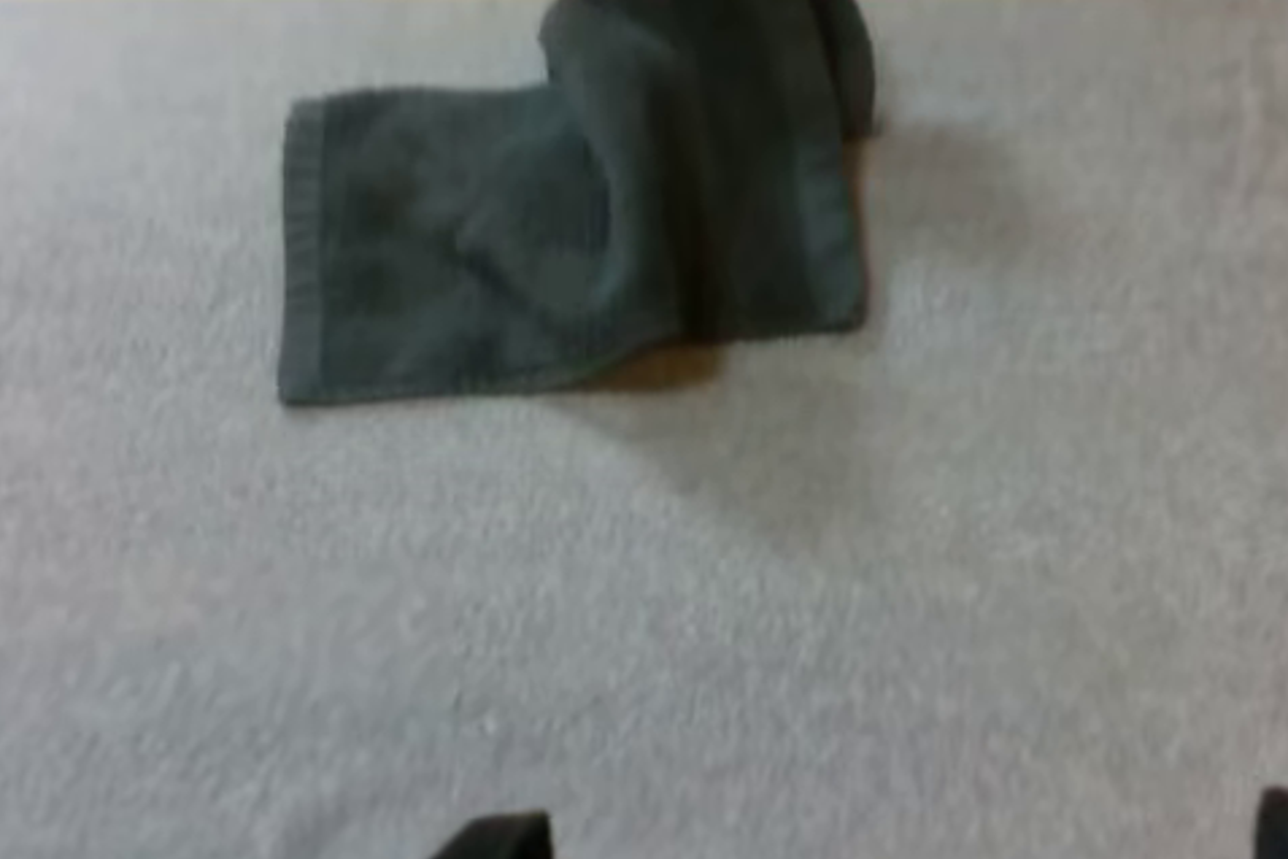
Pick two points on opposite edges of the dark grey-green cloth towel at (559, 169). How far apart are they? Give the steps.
True span ≈ 21.6 cm
Opposite edges: (284, 225), (869, 107)
Span in the image = √((869 − 284)² + (225 − 107)²) = 597 px
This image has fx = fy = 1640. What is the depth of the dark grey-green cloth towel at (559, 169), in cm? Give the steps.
Depth = focal length × true span / span in the image = 1640 × 21.6 / 597 = 59.3 cm
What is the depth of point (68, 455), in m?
0.559
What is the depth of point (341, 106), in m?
0.592
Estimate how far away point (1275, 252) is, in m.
0.566
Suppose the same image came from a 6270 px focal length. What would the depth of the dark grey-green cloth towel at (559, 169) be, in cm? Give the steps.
Depth = focal length × true span / span in the image = 6270 × 21.6 / 597 = 226.9 cm
